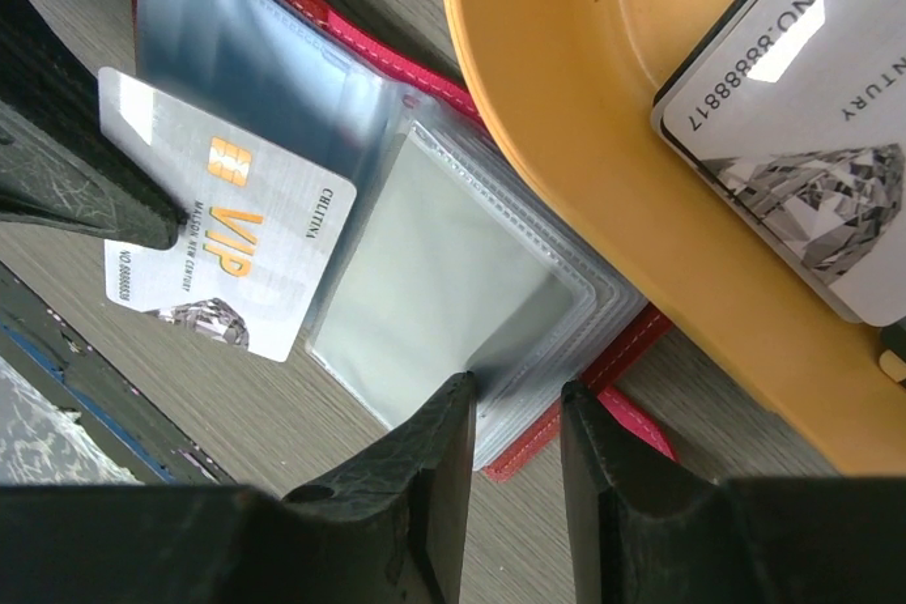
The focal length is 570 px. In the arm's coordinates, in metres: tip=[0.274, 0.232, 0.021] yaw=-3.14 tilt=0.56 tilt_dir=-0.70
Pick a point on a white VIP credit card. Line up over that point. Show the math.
White VIP credit card: pixel (879, 120)
Where the gripper would land: (516, 389)
Gap right in the image: about 0.064 m
Gap up in the image: about 0.075 m
Image right, in the arm's axes = (cos(yaw), sin(yaw)) = (cos(-3.14), sin(-3.14)) = (-1.000, -0.002)
Image up, in the arm's axes = (-sin(yaw), cos(yaw)) = (0.002, -1.000)
Move = gap right * image right + gap up * image up = 0.064 * (-1.000, -0.002) + 0.075 * (0.002, -1.000) = (-0.064, -0.075) m
Target = tip + move = (0.274, 0.232) + (-0.064, -0.075) = (0.210, 0.157) m
Distance to move = sqrt((-0.064)^2 + (-0.075)^2) = 0.099 m
Lined up already (within 0.02 m)? 0.099 >= 0.02, so no
